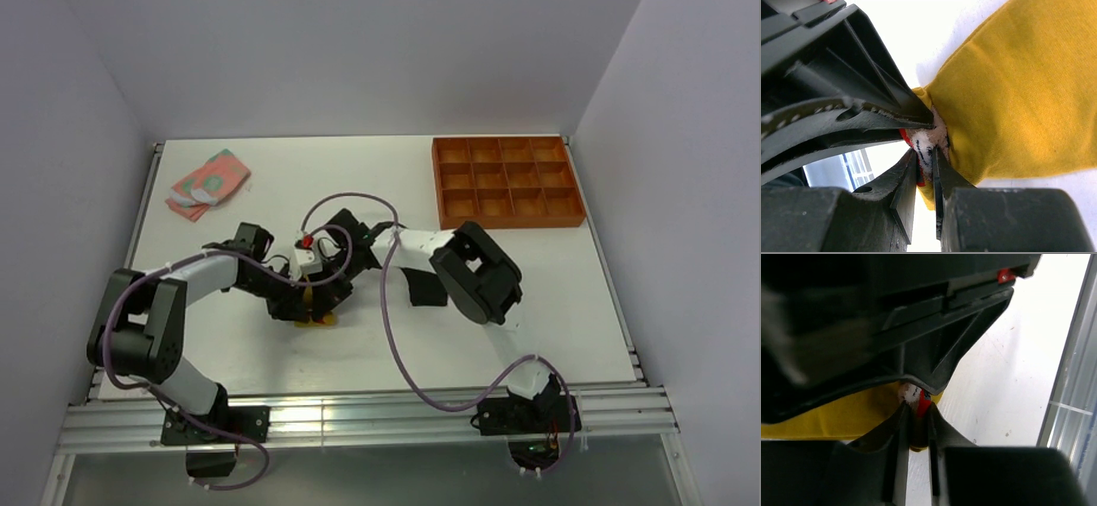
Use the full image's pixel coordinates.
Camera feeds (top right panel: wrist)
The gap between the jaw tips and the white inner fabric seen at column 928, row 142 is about 2 centimeters.
